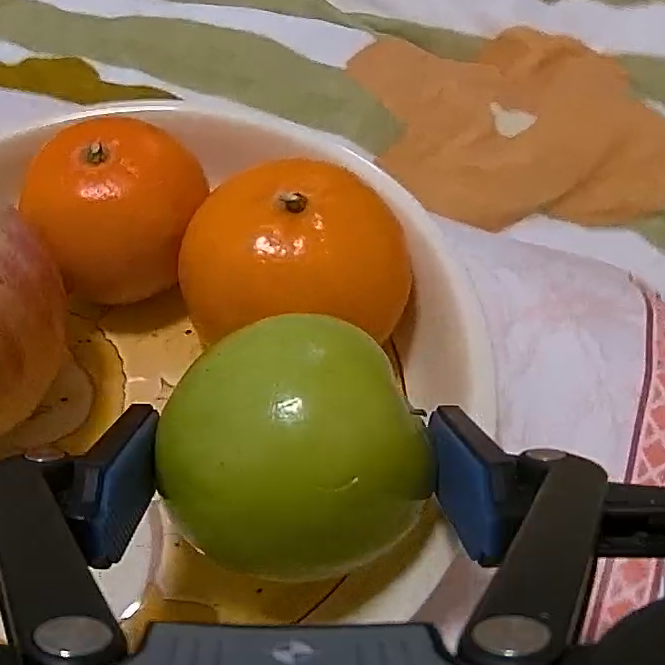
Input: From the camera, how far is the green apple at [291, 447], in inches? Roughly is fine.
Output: About 4 in from the camera.
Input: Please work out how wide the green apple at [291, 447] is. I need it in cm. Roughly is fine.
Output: That'd be about 4 cm.
